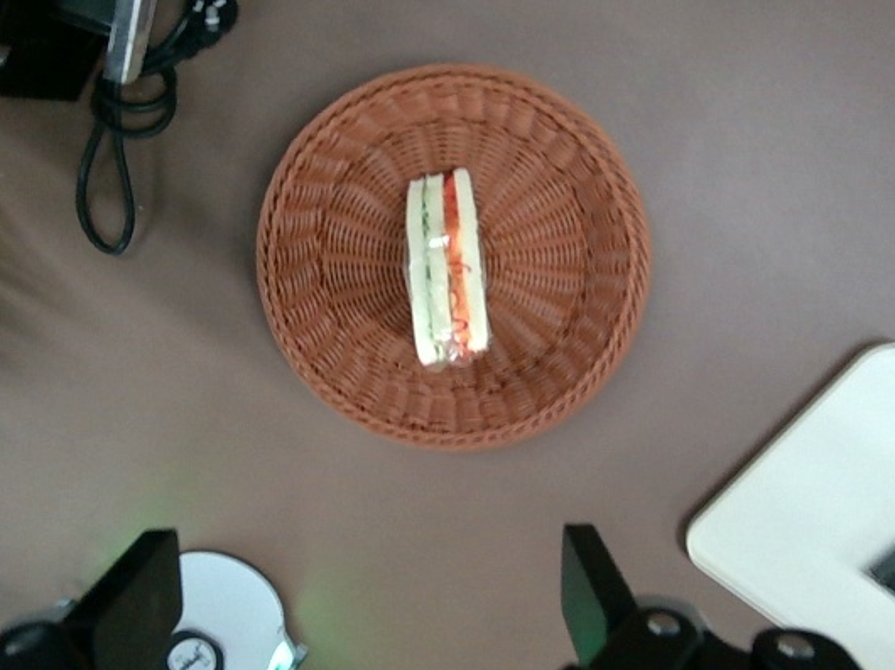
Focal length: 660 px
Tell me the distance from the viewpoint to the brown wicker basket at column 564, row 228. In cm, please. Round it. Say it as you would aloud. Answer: Fifty-two centimetres
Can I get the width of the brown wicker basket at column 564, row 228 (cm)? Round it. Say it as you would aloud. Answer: Twenty-nine centimetres
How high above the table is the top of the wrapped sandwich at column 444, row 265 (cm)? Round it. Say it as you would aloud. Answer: Thirteen centimetres
